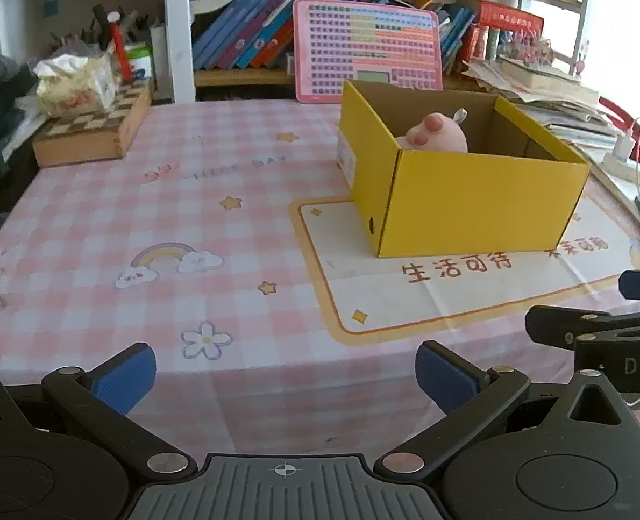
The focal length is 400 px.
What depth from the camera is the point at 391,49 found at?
0.73 metres

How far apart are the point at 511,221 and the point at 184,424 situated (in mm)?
371

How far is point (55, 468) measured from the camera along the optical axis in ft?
0.16

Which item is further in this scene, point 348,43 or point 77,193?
point 348,43

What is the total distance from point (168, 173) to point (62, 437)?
482 millimetres

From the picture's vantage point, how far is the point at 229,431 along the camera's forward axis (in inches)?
12.64

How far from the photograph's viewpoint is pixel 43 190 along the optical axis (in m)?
0.45

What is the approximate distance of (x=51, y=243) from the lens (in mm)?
368

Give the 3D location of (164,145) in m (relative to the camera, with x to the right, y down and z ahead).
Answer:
(-0.233, -0.172, 0.556)

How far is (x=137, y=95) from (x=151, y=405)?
0.54 m

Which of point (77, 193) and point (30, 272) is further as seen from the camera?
point (77, 193)

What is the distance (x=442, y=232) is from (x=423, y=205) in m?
0.04

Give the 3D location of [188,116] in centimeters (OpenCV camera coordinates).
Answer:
(-22.8, -25.1, 64.6)

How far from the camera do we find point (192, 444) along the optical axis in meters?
0.33

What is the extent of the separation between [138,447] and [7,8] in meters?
0.98

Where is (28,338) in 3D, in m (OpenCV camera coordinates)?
(-0.248, 0.070, 0.274)

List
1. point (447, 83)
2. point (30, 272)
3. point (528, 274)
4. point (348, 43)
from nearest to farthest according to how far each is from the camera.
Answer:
point (30, 272), point (528, 274), point (348, 43), point (447, 83)

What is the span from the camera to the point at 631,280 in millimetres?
200

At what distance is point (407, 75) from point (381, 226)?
20.79 inches

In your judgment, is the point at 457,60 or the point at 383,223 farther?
the point at 457,60

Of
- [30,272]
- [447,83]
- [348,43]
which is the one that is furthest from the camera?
[447,83]

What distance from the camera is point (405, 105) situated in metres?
0.51

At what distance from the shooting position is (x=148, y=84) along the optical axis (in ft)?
2.23
